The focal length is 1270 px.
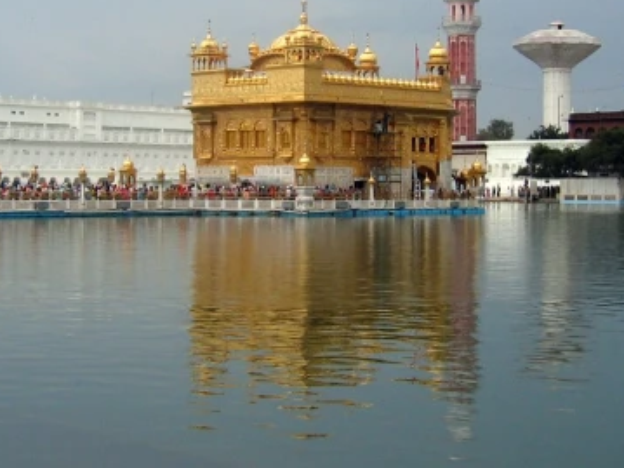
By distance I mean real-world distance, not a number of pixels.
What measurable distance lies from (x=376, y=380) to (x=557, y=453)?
2.84 m

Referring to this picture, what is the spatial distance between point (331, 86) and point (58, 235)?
23.8 metres

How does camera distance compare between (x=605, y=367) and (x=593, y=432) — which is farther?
(x=605, y=367)

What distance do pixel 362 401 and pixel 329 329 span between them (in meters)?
4.29

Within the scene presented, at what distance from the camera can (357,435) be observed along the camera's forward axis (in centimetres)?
941

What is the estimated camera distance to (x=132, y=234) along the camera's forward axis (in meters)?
37.1

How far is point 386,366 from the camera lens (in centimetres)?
1233

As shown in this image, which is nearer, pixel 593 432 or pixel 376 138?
pixel 593 432

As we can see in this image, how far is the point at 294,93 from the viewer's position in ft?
185

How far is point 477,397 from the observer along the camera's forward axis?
428 inches

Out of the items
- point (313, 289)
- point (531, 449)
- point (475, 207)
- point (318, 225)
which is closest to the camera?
point (531, 449)

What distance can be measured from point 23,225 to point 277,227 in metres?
8.73

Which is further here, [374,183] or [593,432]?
[374,183]

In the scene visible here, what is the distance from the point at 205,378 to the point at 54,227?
3112 cm

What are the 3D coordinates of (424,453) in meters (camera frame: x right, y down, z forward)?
(0.79, 1.53, 8.94)

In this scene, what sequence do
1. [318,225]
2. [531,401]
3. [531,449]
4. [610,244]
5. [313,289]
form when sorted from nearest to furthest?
[531,449] → [531,401] → [313,289] → [610,244] → [318,225]

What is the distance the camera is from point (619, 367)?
1237 centimetres

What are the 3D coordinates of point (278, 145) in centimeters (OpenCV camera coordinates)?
(-150, -402, 5721)

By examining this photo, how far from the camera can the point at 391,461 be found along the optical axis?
341 inches

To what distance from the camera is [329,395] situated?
10.8 metres

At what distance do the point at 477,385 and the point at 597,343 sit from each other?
10.1 ft

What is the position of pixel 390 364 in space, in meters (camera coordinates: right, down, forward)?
(0.76, 1.27, 12.43)

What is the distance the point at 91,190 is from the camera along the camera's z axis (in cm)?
5465
